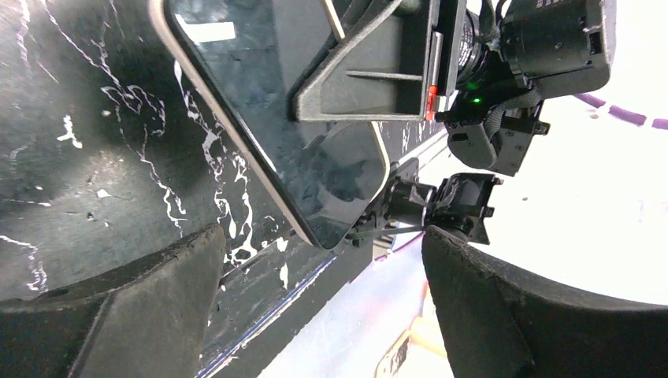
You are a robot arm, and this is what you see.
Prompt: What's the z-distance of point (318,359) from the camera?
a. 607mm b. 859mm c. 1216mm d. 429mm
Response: d.

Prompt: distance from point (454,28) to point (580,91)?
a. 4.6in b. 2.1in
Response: a.

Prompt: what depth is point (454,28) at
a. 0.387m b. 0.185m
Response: b.

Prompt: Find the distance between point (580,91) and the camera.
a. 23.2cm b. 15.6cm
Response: a.

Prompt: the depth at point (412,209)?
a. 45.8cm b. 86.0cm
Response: a.

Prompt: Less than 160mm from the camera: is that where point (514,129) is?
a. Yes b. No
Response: b.

